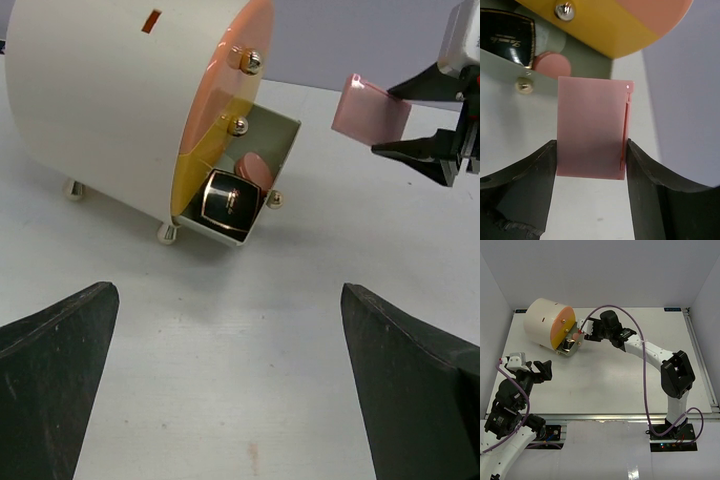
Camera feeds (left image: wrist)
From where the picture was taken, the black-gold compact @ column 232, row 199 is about 18 inches away.
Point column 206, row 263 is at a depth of 19 inches.
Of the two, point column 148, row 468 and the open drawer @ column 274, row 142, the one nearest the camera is point column 148, row 468.
